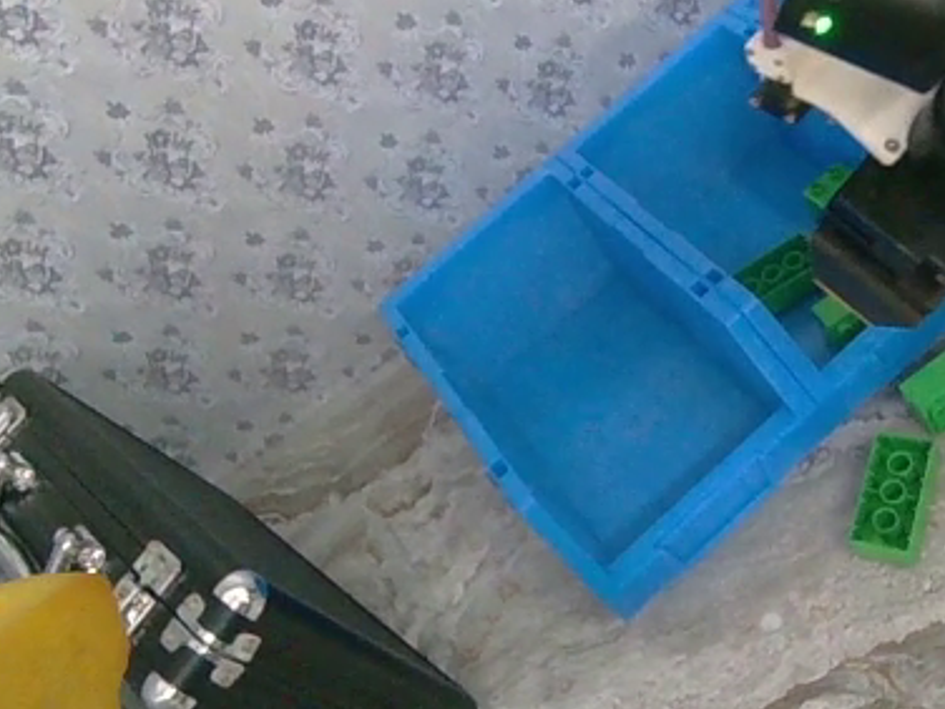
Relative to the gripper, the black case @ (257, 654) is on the left.
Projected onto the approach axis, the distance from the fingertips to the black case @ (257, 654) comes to 9.1 in.
